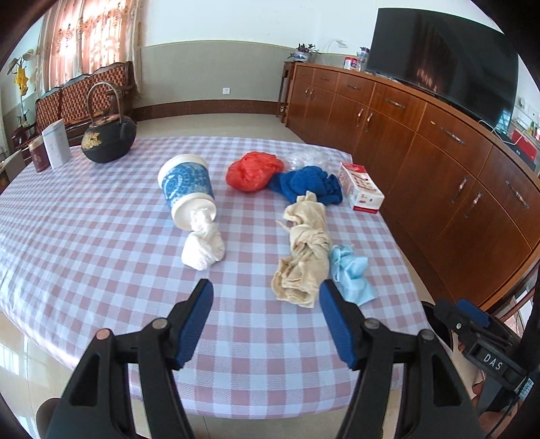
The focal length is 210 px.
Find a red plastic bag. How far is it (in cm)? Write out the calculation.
Pixel: (252, 173)
Edge pixels: (241, 157), (266, 185)
Size in the image = sqrt((266 - 241)^2 + (185 - 157)^2) = 38 px
Actual size: about 5.6 cm
Depth = focal length * actual size / size in the image = 210 * 5.6 / 38 = 30.9 cm
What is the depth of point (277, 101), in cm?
233.3
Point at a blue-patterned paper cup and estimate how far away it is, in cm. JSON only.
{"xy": [184, 177], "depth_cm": 22.7}
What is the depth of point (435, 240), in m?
0.704
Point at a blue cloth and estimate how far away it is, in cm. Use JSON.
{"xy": [293, 183], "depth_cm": 29.2}
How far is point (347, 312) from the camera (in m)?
0.084
